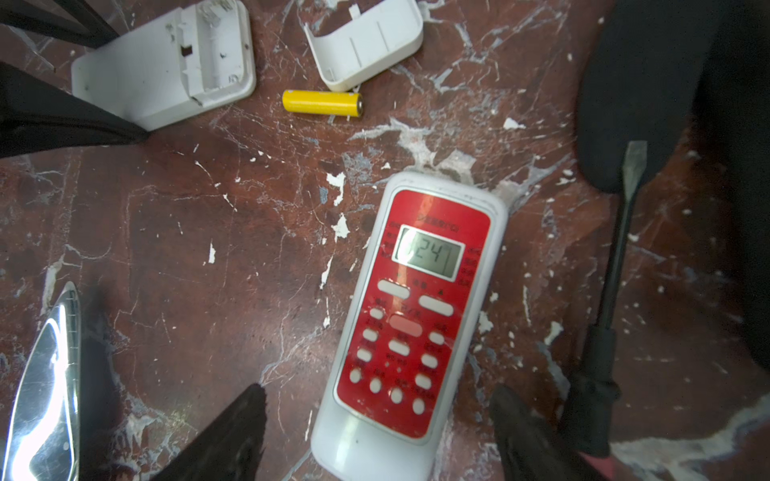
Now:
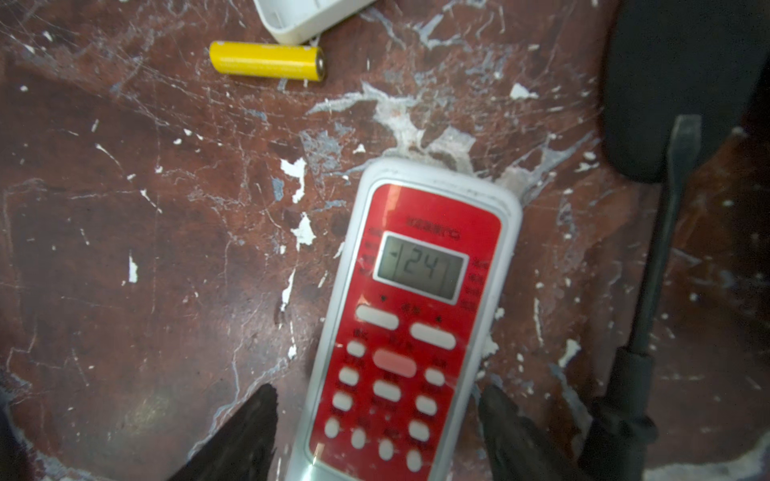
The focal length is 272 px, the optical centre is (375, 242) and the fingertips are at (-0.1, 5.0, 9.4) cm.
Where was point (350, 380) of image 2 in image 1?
[371, 337]
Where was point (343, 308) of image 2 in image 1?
[368, 282]
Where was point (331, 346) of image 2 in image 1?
[358, 311]
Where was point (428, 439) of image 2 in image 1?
[430, 388]
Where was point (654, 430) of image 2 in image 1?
[617, 390]
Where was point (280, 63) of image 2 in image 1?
[331, 104]
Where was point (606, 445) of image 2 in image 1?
[576, 403]
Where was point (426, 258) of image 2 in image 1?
[432, 246]
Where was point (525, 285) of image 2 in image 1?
[515, 275]
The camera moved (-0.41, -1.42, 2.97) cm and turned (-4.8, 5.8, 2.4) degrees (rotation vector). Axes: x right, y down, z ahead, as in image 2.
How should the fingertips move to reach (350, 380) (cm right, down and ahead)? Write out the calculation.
Match in image 1: (371, 337)
Lens distortion: small
Without the rotation = (371, 337) rotated by (4.8, -5.8, -2.4) degrees = (347, 313)
Disparity in y = 313 - 380 = -67 px
Pixels from centre = 313 - 242 = 71 px
Depth = (focal length * move down - pixels from centre * move ahead) / disparity = (272 * (-1.42) - 71 * 2.97) / (-67) = (-386.24 - 210.87) / (-67) = -597.11 / (-67) = 8.9 cm
Right of the camera ≈ -0.8 cm
Down from the camera ≈ 4.2 cm
From the fingertips = (right, down, depth) - fingertips = (-0.8, 4.2, 8.9) - (-0.1, 5.0, 9.4) = (-0.7, -0.8, -0.5) cm
Between the fingers? yes
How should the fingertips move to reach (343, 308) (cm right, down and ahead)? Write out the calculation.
Match in image 1: (368, 282)
Lens distortion: small
Without the rotation = (368, 282) rotated by (4.8, -5.8, -2.4) degrees = (342, 260)
Disparity in y = 260 - 308 = -48 px
Pixels from centre = 260 - 242 = 18 px
Depth = (focal length * move down - pixels from centre * move ahead) / disparity = (272 * (-1.42) - 18 * 2.97) / (-48) = (-386.24 - 53.46) / (-48) = -439.7 / (-48) = 9.2 cm
Right of the camera = (x - centre x) * depth / focal length = (343 - 375) * 9.2 / 272 = -1.1 cm
Down from the camera = (y - centre y) * depth / focal length = (308 - 242) * 9.2 / 272 = 2.2 cm
From the fingertips = (right, down, depth) - fingertips = (-1.1, 2.2, 9.2) - (-0.1, 5.0, 9.4) = (-1.0, -2.8, -0.2) cm
Between the fingers? no
